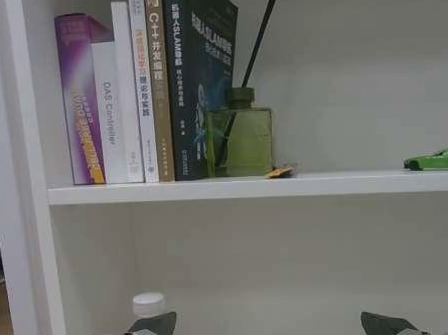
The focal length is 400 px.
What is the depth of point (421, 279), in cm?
66.9
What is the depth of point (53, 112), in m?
0.467
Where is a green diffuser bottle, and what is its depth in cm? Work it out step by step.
Location: (240, 128)
Edge pixels: (208, 133), (271, 131)
Apparent size = sqrt((271 - 208)^2 + (133 - 131)^2) = 63 px
Real size: about 8.6 cm
Depth = focal length * real size / apparent size = 400 * 8.6 / 63 = 54.6 cm
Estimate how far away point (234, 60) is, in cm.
63.4
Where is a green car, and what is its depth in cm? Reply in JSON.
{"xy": [447, 158], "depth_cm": 46.1}
